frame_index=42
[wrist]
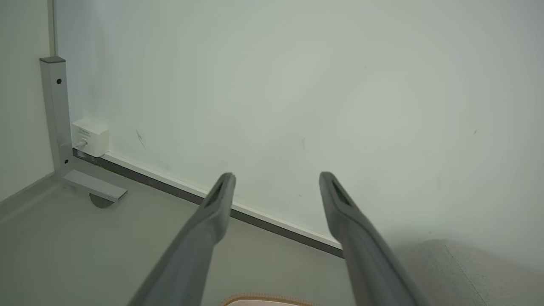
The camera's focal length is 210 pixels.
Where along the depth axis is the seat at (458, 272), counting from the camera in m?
0.475
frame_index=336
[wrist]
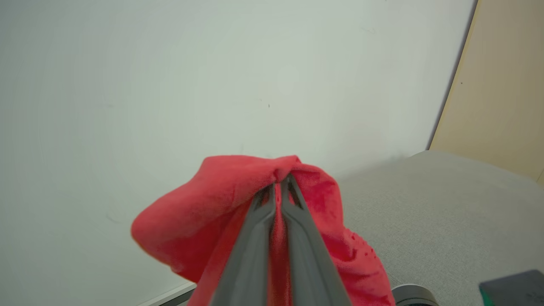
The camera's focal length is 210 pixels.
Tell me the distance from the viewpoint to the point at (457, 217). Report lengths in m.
0.534
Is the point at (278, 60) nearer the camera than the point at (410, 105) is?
Yes.
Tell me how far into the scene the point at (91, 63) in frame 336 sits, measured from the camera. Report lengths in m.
0.344
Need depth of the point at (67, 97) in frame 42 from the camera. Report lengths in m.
0.462
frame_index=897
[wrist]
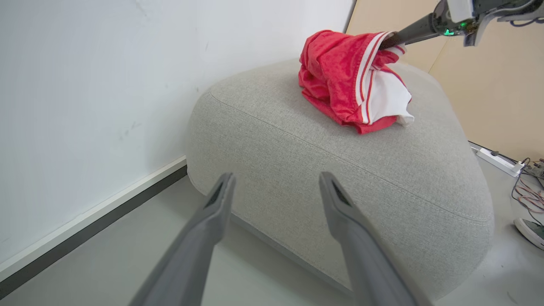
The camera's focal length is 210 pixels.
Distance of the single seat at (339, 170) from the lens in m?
0.303
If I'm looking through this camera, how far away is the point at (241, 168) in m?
0.370
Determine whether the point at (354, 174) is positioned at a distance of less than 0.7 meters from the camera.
Yes.
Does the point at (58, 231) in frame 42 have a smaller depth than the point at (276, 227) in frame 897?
No.
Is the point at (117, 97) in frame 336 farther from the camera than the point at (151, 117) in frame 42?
No.
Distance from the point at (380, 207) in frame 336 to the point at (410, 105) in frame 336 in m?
0.823
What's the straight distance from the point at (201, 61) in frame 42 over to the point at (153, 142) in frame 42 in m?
0.299
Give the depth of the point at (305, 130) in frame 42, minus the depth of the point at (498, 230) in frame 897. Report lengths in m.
-0.130
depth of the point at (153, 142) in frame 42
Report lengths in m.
0.644
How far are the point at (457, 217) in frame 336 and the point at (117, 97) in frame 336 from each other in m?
0.850
